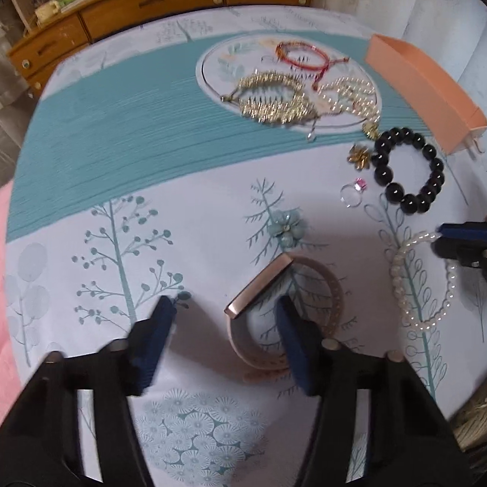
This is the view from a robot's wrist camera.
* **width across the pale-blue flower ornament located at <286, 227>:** 1.0 inches
